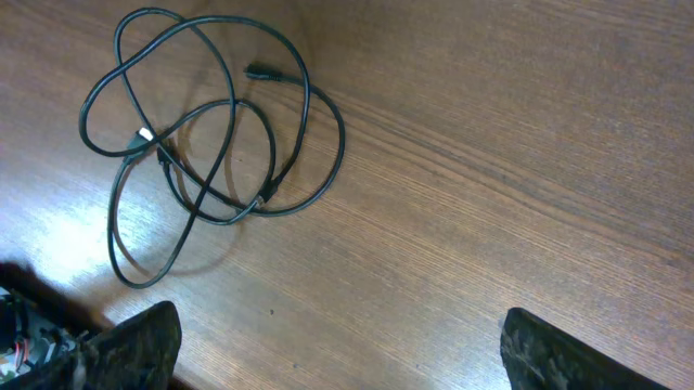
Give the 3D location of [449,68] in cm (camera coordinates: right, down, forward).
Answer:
(10.1, -12.1, 33.7)

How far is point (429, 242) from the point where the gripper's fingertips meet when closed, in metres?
0.248

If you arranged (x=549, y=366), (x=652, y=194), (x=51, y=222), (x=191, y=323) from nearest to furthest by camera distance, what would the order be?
(x=549, y=366) → (x=652, y=194) → (x=191, y=323) → (x=51, y=222)

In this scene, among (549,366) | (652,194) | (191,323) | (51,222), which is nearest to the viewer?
(549,366)

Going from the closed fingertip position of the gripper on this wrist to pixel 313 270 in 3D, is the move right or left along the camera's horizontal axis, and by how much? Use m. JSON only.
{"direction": "left", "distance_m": 0.030}

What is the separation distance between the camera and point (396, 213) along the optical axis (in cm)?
33.9

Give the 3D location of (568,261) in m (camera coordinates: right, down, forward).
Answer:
(0.193, 0.058, 0.300)

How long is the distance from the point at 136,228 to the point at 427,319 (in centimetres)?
34.2

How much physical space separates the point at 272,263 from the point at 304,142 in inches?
5.14

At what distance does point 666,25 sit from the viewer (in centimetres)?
29.6

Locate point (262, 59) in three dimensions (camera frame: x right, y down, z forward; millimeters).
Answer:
(-89, -149, 386)

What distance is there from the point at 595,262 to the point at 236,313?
343mm

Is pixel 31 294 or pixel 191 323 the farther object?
pixel 31 294

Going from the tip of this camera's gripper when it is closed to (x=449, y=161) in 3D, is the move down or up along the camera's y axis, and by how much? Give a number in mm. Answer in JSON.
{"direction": "up", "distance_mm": 65}

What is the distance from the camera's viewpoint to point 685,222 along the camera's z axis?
0.926ft

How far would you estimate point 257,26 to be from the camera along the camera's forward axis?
38.8cm

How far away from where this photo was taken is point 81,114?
0.397 m

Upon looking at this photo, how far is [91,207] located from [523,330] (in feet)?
1.624

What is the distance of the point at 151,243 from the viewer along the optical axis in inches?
15.94

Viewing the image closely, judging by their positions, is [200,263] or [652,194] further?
[200,263]

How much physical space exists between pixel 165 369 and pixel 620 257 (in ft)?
1.126

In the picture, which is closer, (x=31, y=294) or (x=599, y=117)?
(x=599, y=117)

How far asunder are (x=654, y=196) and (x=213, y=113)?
1.409ft

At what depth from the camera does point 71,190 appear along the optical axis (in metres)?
0.439

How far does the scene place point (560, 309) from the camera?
0.981ft

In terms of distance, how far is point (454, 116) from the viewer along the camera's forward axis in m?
0.332

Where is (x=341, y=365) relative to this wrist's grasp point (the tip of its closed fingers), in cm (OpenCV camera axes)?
(-0.3, 13.2, 24.7)
